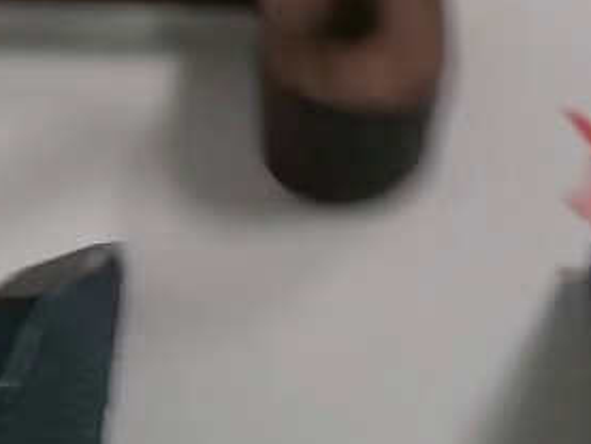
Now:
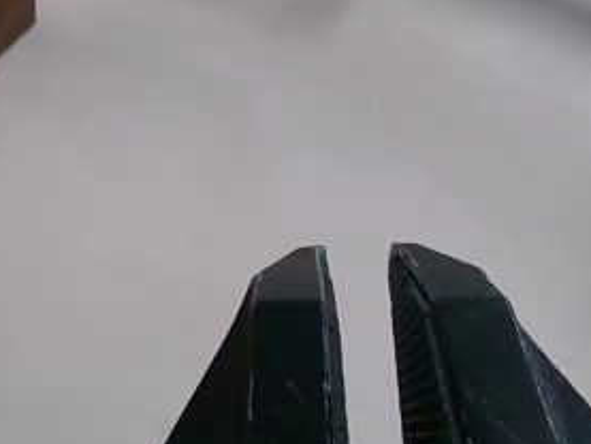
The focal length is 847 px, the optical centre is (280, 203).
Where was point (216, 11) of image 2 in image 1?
out of view
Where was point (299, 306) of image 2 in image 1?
on the gripper
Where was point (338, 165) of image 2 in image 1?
out of view
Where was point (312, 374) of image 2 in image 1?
on the gripper
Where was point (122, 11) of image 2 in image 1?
out of view
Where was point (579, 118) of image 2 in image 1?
out of view
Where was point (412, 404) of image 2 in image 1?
on the gripper
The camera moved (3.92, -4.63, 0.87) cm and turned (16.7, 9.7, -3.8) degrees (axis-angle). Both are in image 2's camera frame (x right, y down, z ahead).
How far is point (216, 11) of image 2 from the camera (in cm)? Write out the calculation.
Same point in image 1: out of view, so can't triangulate
Depth ~ 29.3 cm
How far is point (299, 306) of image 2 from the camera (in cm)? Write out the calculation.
Same point in image 1: it moves with the camera, so can't triangulate
Depth ~ 8.0 cm
